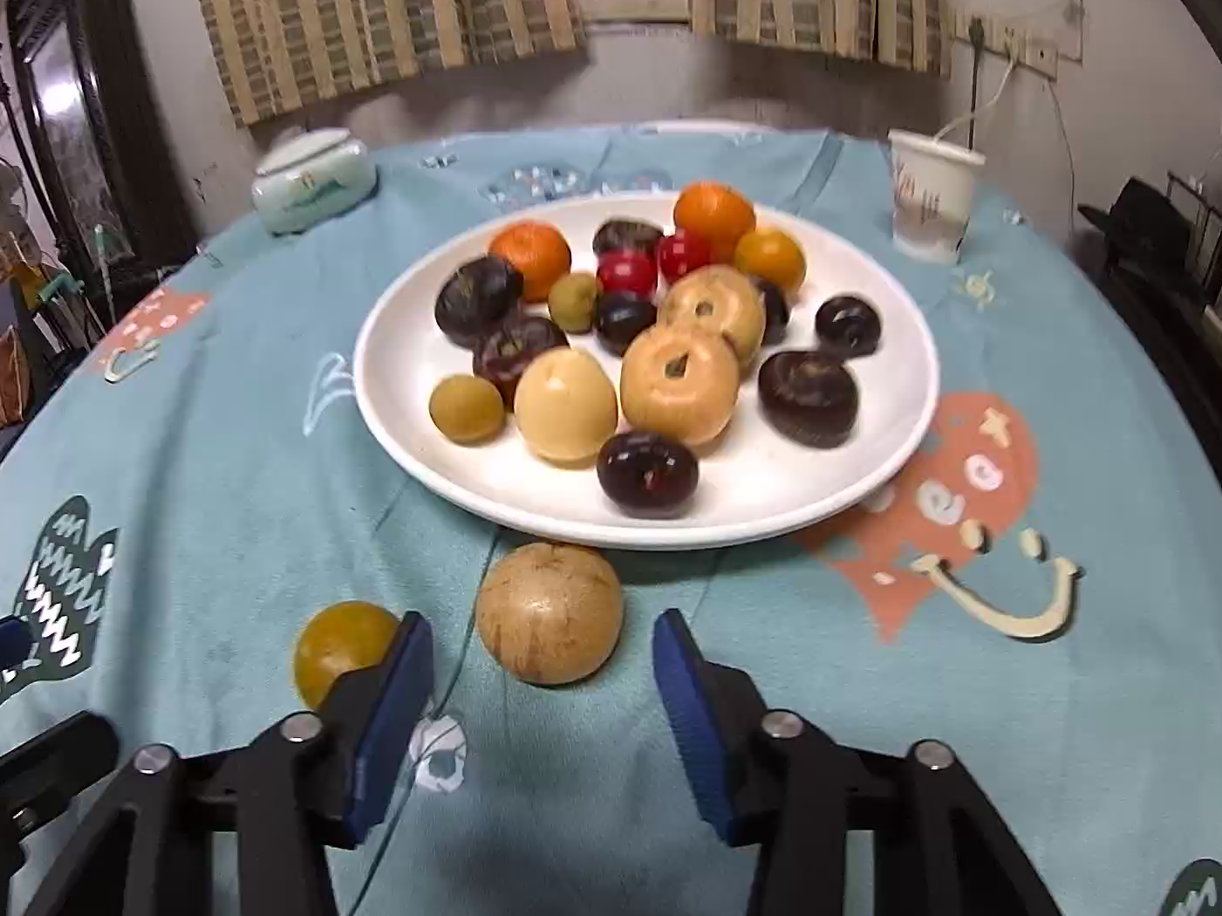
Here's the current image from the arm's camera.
### Width across the tan speckled fruit located at <549, 611>, please.
Edge to edge, the tan speckled fruit located at <549, 611> spans 40 millimeters.

### how far the white paper cup located at <931, 174> from the tan speckled fruit located at <549, 611>
Between the white paper cup located at <931, 174> and the tan speckled fruit located at <549, 611>, the distance is 347 millimeters.

### Any idea how far the olive-yellow round fruit located at <563, 406> is from the white plate located at <761, 486>?
Measured point to point, the olive-yellow round fruit located at <563, 406> and the white plate located at <761, 486> are 75 millimeters apart.

